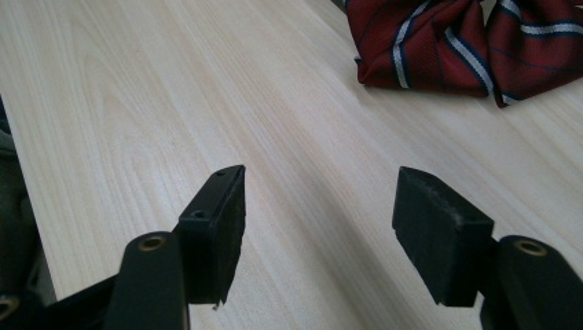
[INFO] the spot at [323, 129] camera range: 16.7 centimeters
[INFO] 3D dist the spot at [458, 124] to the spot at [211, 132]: 13.7 centimeters
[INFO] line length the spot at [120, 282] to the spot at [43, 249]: 16.1 centimeters
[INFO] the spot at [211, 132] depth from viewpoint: 17.7 centimeters
